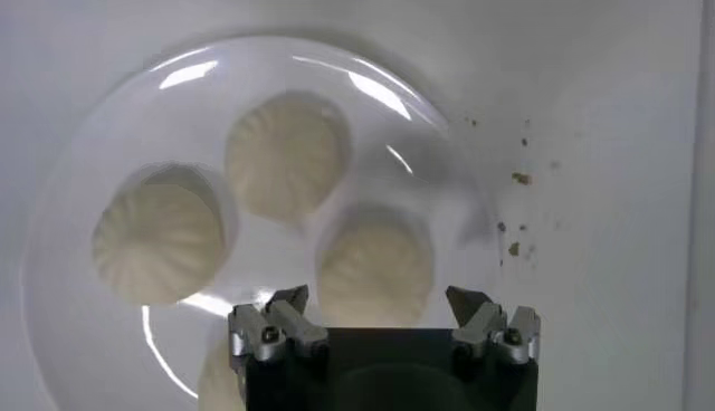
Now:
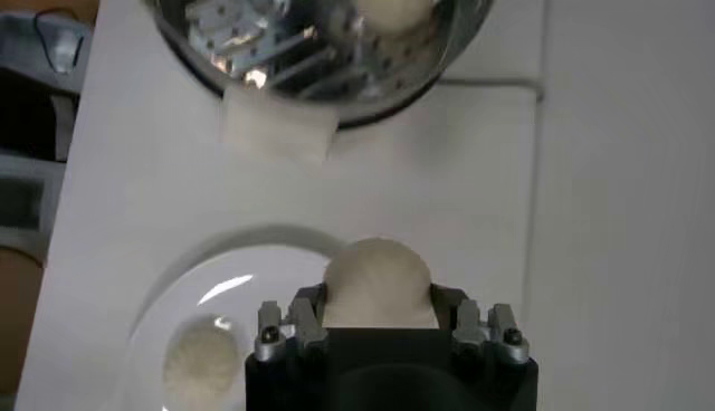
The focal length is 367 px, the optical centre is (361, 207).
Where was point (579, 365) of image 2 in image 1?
out of view
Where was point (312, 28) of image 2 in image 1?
out of view
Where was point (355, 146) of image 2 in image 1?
out of view
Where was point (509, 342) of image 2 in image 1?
on the gripper
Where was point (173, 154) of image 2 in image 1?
out of view
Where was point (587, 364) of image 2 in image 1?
out of view
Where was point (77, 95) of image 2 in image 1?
out of view
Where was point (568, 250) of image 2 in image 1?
out of view
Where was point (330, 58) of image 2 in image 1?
out of view
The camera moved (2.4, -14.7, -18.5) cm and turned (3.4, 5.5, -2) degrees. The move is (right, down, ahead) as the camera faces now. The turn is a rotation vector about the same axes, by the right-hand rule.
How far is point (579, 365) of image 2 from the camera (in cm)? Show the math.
Same point in image 1: out of view, so can't triangulate
Estimated depth ≈ 45.9 cm
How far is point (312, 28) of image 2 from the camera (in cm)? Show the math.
Same point in image 1: out of view, so can't triangulate
Estimated depth ≈ 33.5 cm
